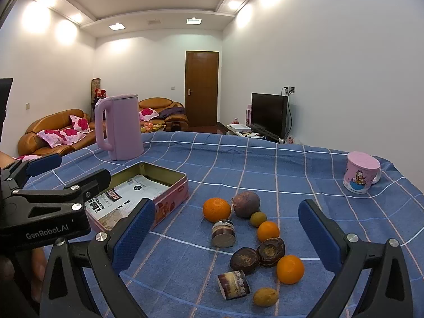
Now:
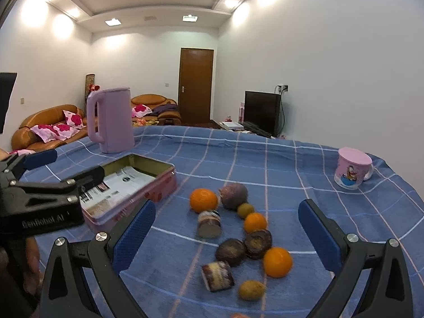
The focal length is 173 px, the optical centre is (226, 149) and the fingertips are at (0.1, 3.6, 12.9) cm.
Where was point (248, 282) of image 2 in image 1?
[262, 290]
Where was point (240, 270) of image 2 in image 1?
[254, 277]
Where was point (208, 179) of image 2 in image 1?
[219, 187]
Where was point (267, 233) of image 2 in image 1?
[280, 241]
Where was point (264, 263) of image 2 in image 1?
[277, 271]
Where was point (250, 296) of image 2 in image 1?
[264, 302]
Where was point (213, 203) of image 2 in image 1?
[227, 213]
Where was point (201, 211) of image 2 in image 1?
[215, 221]
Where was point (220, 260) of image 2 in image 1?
[236, 269]
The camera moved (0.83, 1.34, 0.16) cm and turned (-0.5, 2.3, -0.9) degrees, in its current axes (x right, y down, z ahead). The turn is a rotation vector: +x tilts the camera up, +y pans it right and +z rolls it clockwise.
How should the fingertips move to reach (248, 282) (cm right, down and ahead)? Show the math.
In image 1: (262, 290)
Lens distortion: too large to triangulate
Estimated depth ≈ 13.9 cm
Right of the camera ≈ 2.3 cm
Down from the camera ≈ 13.8 cm
From the fingertips = (right, down, depth) − fingertips = (2.3, 13.8, 13.9) − (0.1, 3.6, 12.9) = (2.2, 10.2, 1.0) cm
Between the fingers? no
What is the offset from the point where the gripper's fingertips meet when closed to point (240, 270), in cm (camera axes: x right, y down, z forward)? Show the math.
In image 1: (254, 277)
Lens distortion: too large to triangulate
Estimated depth ≈ 17.2 cm
Right of the camera ≈ 1.7 cm
Down from the camera ≈ 14.6 cm
From the fingertips = (right, down, depth) − fingertips = (1.7, 14.6, 17.2) − (0.1, 3.6, 12.9) = (1.6, 11.0, 4.3) cm
Between the fingers? no
